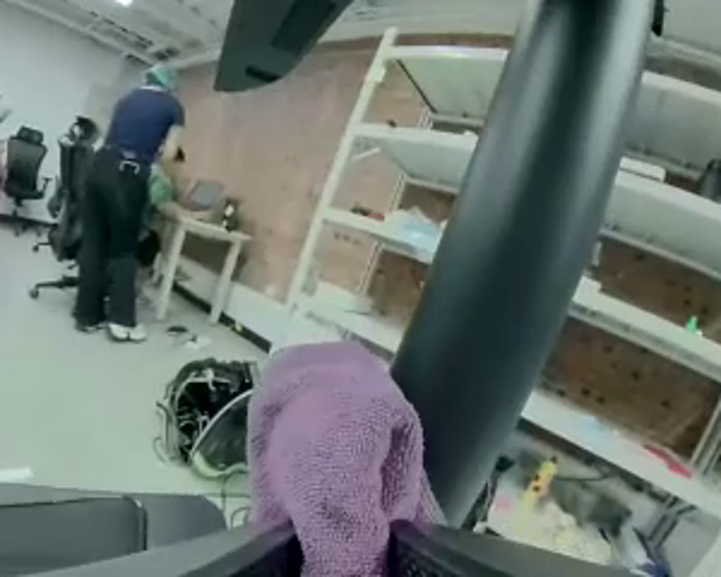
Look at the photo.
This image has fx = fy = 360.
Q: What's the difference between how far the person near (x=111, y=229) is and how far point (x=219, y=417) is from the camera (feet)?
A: Roughly 2.6 ft farther from the camera.
